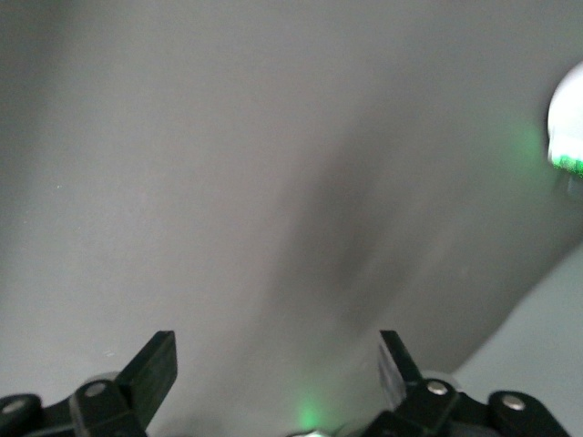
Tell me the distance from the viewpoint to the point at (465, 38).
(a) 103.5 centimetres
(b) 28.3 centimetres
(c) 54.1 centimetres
c
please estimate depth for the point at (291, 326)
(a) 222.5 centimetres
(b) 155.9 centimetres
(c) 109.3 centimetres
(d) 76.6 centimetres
d
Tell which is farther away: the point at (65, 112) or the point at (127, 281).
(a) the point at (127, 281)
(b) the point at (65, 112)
a
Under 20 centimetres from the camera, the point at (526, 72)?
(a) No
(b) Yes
a
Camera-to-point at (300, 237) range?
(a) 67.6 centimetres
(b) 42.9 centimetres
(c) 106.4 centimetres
a
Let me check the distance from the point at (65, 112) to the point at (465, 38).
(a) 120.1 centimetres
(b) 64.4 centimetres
b
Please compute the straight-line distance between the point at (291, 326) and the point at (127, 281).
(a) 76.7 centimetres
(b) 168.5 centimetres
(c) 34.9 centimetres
c
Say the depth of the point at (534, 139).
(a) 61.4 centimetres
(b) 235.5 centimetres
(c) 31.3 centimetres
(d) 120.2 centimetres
a
